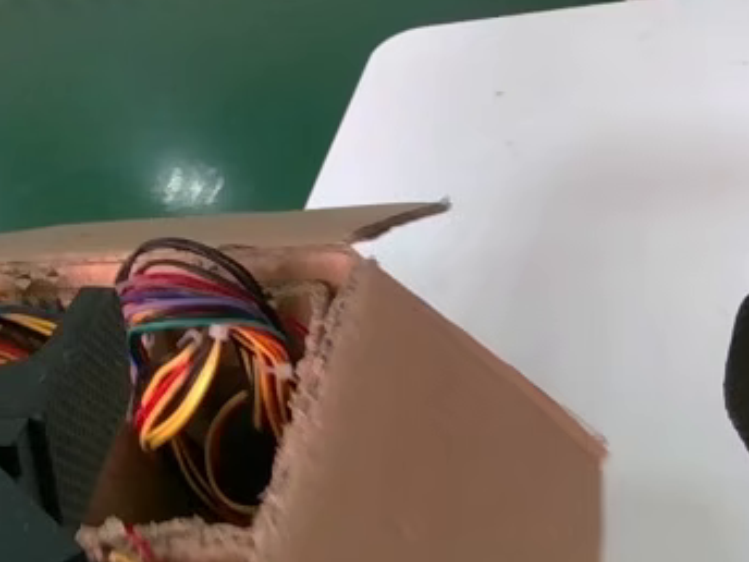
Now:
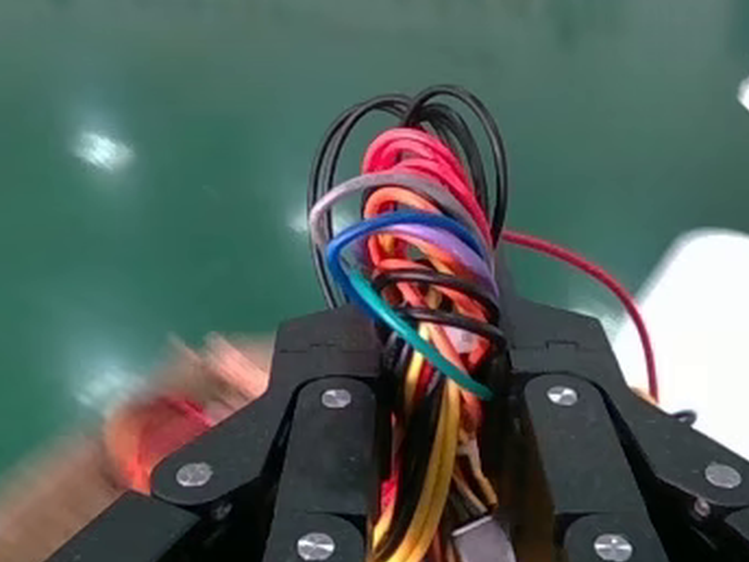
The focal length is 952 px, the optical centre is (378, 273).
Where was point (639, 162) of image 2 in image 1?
[402, 2]
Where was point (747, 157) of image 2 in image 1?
out of view
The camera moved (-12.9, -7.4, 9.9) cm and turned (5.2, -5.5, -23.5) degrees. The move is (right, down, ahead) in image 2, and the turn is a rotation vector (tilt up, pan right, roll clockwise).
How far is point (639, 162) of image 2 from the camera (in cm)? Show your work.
Match in image 1: (402, 2)
Lens distortion: small
With the camera's turn undone = (402, 2) rotated by (-5.2, 5.5, 23.5) degrees = (578, 138)
Parallax in x = 578 − 639 = -61 px
Pixels from centre = 578 − 378 = 200 px
Depth = (focal length × move right − pixels from centre × move ahead) / parallax = (952 × (-12.9) − 200 × 9.9) / (-61) = (-12280.8 − 1980) / (-61) = -14260.8 / (-61) = 233.8 cm
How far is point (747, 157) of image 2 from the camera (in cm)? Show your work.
Match in image 1: out of view, so can't triangulate
Depth ≈ 236.4 cm
